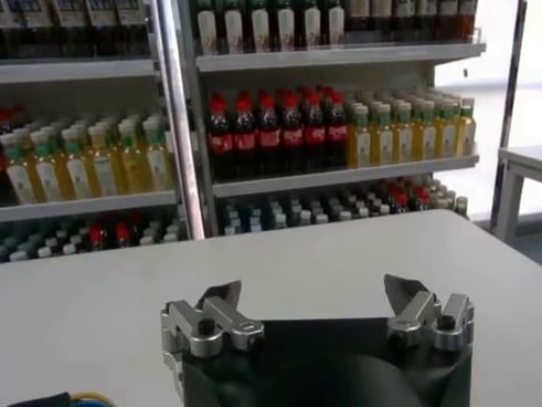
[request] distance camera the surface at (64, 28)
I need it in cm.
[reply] 99.6 cm
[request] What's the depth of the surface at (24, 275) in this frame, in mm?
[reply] 537 mm
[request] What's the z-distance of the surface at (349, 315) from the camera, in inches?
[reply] 15.4 in
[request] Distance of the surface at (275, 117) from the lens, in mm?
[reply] 1091 mm
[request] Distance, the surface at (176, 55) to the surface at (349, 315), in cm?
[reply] 74.0 cm
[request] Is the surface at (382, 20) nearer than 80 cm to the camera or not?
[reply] No
